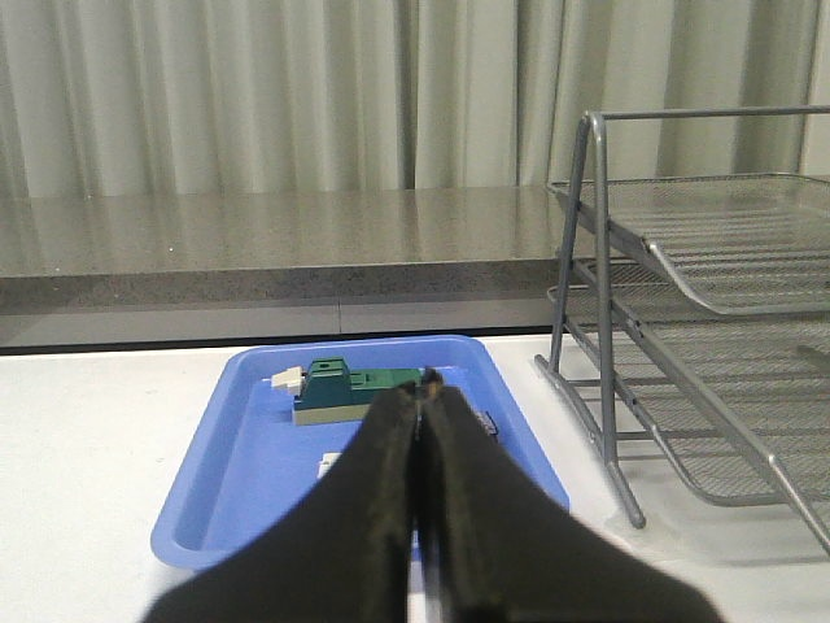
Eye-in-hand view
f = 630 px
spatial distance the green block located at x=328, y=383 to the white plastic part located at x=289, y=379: 37 mm
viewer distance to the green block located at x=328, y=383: 559 mm
